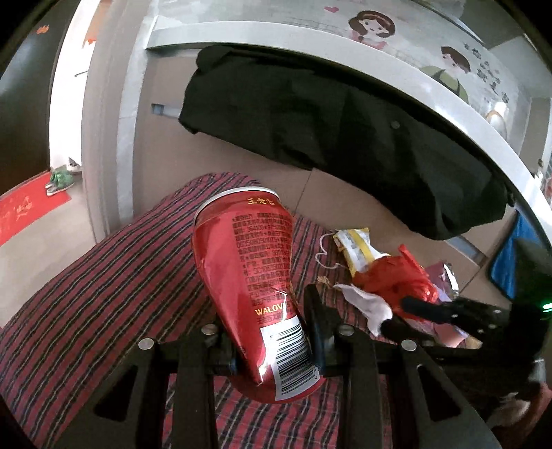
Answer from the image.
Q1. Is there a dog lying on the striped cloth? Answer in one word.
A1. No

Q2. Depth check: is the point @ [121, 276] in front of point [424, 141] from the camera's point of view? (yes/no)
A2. yes

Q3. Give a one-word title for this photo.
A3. Clutter

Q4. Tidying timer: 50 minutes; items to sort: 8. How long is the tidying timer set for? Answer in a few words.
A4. 50 minutes

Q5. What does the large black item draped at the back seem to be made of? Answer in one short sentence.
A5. It seems to be made of fabric.

